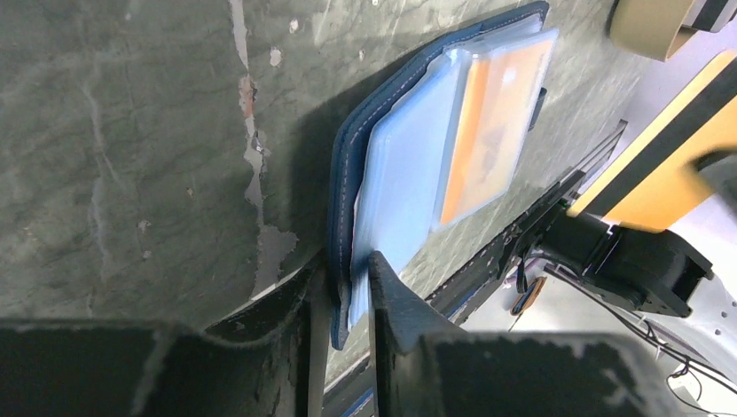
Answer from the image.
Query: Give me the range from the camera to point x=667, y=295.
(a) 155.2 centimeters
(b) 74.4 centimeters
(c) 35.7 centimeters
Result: c
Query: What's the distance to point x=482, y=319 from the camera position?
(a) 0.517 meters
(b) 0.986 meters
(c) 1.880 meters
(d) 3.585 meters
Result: a
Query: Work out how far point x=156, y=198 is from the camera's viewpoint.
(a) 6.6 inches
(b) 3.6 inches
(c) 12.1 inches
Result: b
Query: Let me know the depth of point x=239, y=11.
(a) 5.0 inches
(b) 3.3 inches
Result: b
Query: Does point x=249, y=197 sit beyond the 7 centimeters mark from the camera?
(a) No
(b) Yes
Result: b
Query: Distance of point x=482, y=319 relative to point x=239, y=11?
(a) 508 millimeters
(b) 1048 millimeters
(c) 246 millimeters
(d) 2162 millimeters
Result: a
